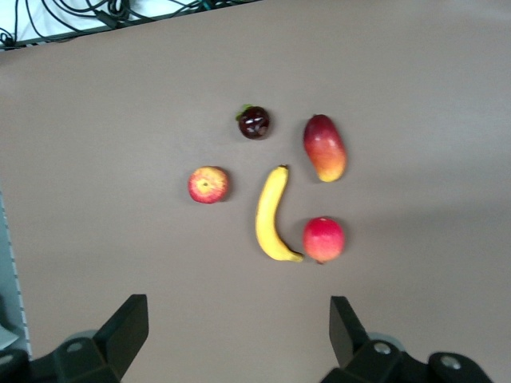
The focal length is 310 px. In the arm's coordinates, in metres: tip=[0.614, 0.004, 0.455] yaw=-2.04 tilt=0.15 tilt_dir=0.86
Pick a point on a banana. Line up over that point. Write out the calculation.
Banana: at (272, 245)
Where the gripper would land: (286, 213)
Offset right in the picture ≈ -0.025 m
Offset up in the picture ≈ -0.057 m
Picture right, in the arm's axes = (cos(yaw), sin(yaw)) = (cos(-2.04), sin(-2.04)) = (-0.452, -0.892)
Picture up, in the arm's axes = (-sin(yaw), cos(yaw)) = (0.892, -0.452)
Move = offset right · picture right + offset up · picture up = -0.025 · (-0.452, -0.892) + (-0.057) · (0.892, -0.452) = (-0.040, 0.048) m
Target = tip + move = (0.614, 0.004) + (-0.040, 0.048) = (0.574, 0.052) m
Length of the move = √((-0.040)² + 0.048²) = 0.062 m
Already lined up (within 0.02 m)? 0.062 ≥ 0.02, so no
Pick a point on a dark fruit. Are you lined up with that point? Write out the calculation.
Dark fruit: at (252, 119)
Where the gripper would land: (286, 213)
Offset right in the picture ≈ -0.055 m
Offset up in the picture ≈ 0.179 m
Picture right, in the arm's axes = (cos(yaw), sin(yaw)) = (cos(-2.04), sin(-2.04)) = (-0.452, -0.892)
Picture up, in the arm's axes = (-sin(yaw), cos(yaw)) = (0.892, -0.452)
Move = offset right · picture right + offset up · picture up = -0.055 · (-0.452, -0.892) + 0.179 · (0.892, -0.452) = (0.185, -0.032) m
Target = tip + move = (0.614, 0.004) + (0.185, -0.032) = (0.799, -0.028) m
Length of the move = √(0.185² + (-0.032)²) = 0.188 m
Lined up (within 0.02 m)? 0.188 ≥ 0.02, so no
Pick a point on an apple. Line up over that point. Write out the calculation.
Apple: at (208, 183)
Where the gripper would land: (286, 213)
Offset right in the picture ≈ -0.137 m
Offset up in the picture ≈ 0.064 m
Picture right, in the arm's axes = (cos(yaw), sin(yaw)) = (cos(-2.04), sin(-2.04)) = (-0.452, -0.892)
Picture up, in the arm's axes = (-sin(yaw), cos(yaw)) = (0.892, -0.452)
Move = offset right · picture right + offset up · picture up = -0.137 · (-0.452, -0.892) + 0.064 · (0.892, -0.452) = (0.119, 0.093) m
Target = tip + move = (0.614, 0.004) + (0.119, 0.093) = (0.733, 0.097) m
Length of the move = √(0.119² + 0.093²) = 0.151 m
Already lined up (within 0.02 m)? 0.151 ≥ 0.02, so no
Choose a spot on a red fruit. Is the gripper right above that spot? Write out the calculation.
Red fruit: at (323, 234)
Where the gripper would land: (286, 213)
Offset right in the picture ≈ 0.069 m
Offset up in the picture ≈ -0.031 m
Picture right, in the arm's axes = (cos(yaw), sin(yaw)) = (cos(-2.04), sin(-2.04)) = (-0.452, -0.892)
Picture up, in the arm's axes = (-sin(yaw), cos(yaw)) = (0.892, -0.452)
Move = offset right · picture right + offset up · picture up = 0.069 · (-0.452, -0.892) + (-0.031) · (0.892, -0.452) = (-0.059, -0.048) m
Target = tip + move = (0.614, 0.004) + (-0.059, -0.048) = (0.555, -0.044) m
Length of the move = √((-0.059)² + (-0.048)²) = 0.076 m
Lined up (within 0.02 m)? 0.076 ≥ 0.02, so no
